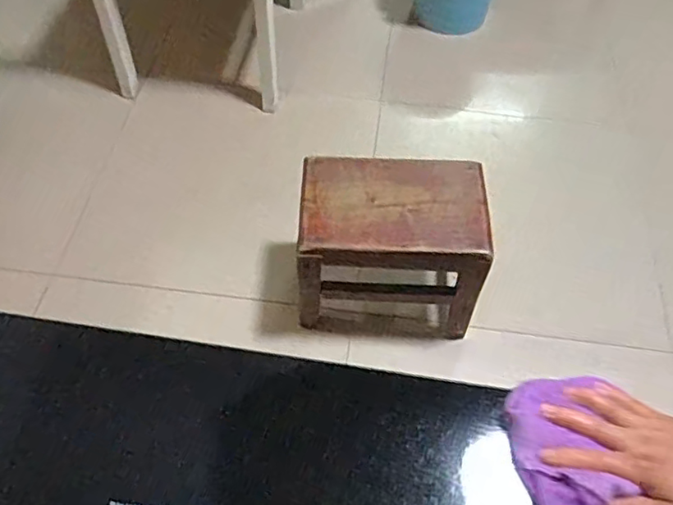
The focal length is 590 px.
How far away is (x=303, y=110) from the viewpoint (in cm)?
143.3

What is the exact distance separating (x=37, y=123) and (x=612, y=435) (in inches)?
53.41

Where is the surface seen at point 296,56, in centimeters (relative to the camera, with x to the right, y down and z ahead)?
(-11.2, -54.9, 165.0)

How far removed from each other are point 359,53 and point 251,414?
131.8 centimetres

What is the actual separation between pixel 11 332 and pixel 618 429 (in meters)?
0.608

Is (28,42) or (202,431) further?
(28,42)

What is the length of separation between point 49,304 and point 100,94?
0.602 meters

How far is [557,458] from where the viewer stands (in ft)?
1.741

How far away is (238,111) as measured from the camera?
142.8cm

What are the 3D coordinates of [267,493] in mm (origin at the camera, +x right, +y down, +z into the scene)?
(-62, 217, 528)

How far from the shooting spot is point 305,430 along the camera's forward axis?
561mm

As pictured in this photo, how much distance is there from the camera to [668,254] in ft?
4.748

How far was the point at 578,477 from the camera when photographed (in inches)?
20.55

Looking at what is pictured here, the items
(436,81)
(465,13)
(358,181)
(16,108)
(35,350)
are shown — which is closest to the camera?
(35,350)

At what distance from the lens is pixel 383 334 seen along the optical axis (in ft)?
3.659

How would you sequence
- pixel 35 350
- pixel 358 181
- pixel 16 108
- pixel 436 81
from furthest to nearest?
pixel 436 81 > pixel 16 108 > pixel 358 181 > pixel 35 350

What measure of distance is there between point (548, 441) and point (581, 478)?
0.040 metres

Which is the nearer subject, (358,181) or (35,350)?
(35,350)

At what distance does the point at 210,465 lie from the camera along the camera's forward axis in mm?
544

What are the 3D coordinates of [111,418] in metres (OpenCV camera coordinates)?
(-0.220, 0.162, 0.575)

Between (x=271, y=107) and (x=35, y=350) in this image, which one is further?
(x=271, y=107)

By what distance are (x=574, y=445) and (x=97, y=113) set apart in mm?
1298

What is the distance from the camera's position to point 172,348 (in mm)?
609
